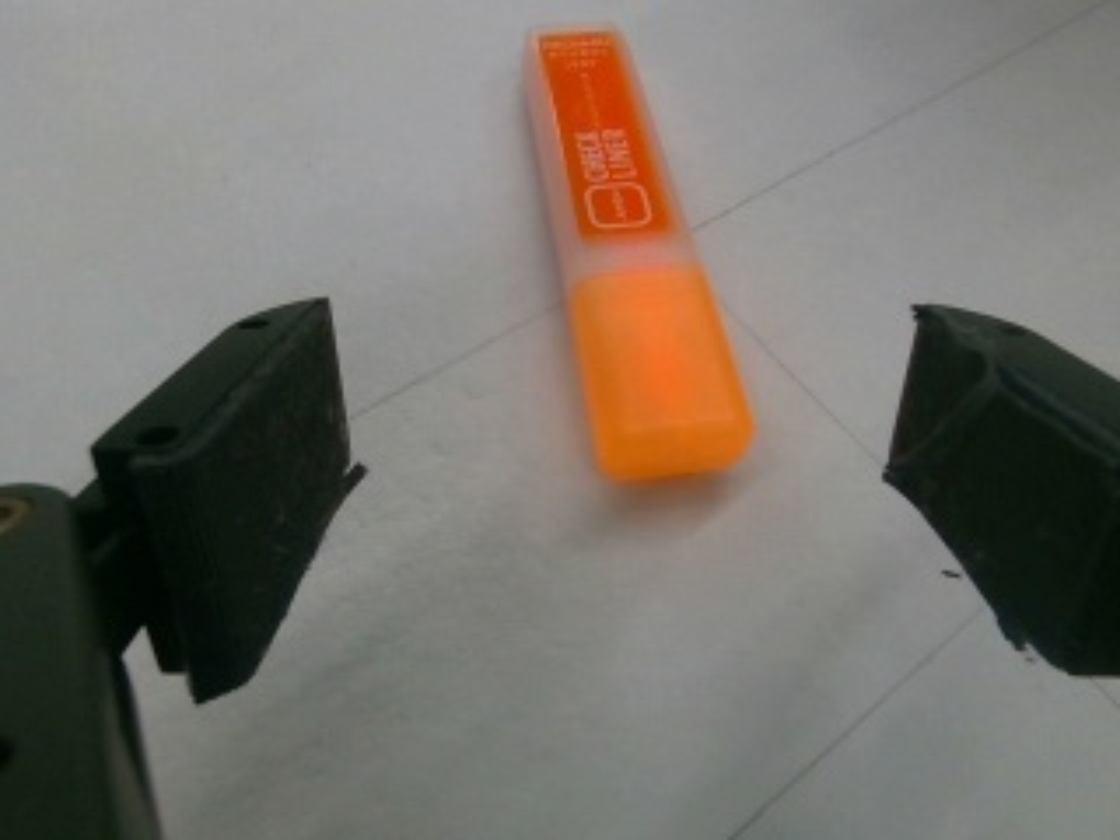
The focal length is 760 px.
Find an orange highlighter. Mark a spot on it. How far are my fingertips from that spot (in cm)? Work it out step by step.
Where the fingertips would meet: pixel (604, 387), depth ≈ 10.8 cm
Orange highlighter: pixel (635, 264), depth ≈ 13.8 cm
Ahead = object depth − fingertip depth = 13.8 − 10.8 = 3.0 cm
Right of the fingertips ≈ 0.7 cm
Down from the fingertips ≈ -2.4 cm
Total distance = √(ahead² + right² + down²) = √(3.0² + 0.7² + (-2.4)²) = 3.9 cm
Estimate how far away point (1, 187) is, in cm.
16.2
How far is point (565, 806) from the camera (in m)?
0.11
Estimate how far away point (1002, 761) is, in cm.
11.6
